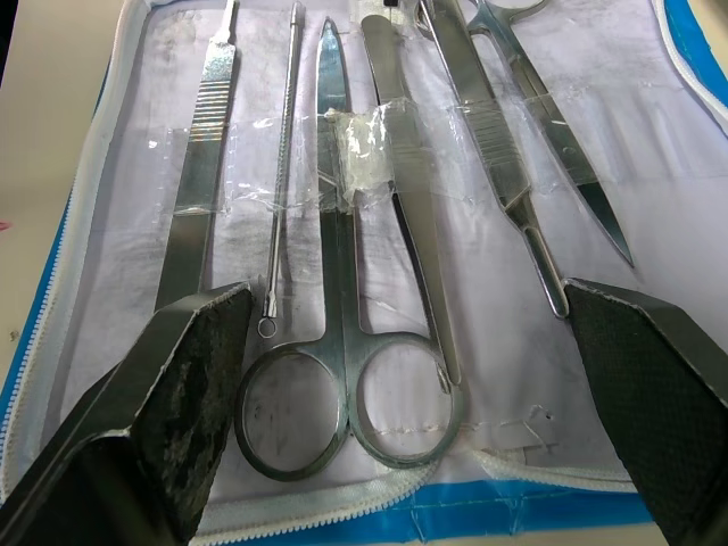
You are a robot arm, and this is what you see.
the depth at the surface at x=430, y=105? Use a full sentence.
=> The depth of the surface at x=430, y=105 is 0.129 m.
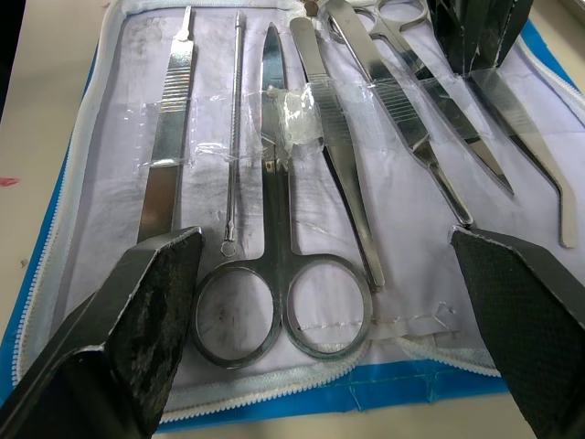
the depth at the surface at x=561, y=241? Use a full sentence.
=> The depth of the surface at x=561, y=241 is 0.100 m.
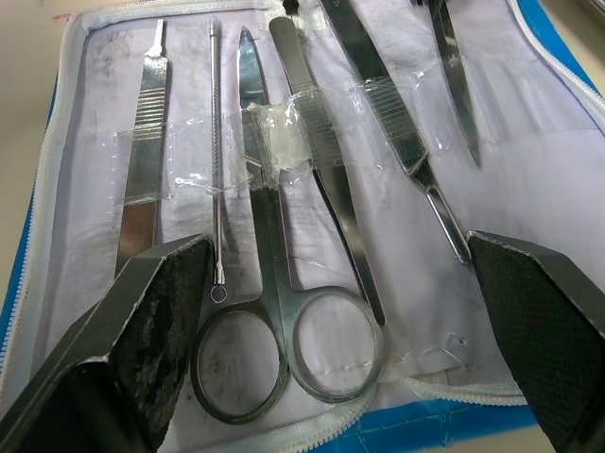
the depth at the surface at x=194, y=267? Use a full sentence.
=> The depth of the surface at x=194, y=267 is 0.090 m.
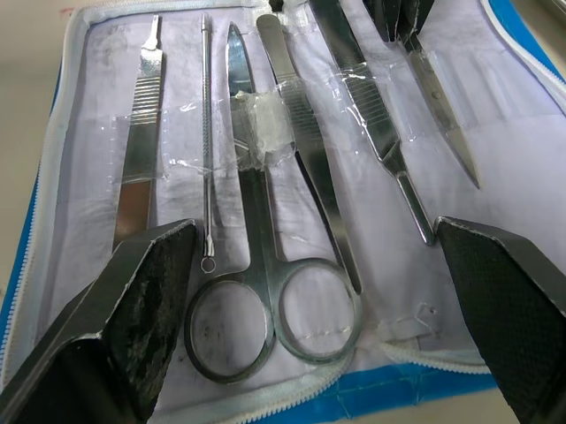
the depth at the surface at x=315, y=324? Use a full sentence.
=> The depth of the surface at x=315, y=324 is 0.092 m.
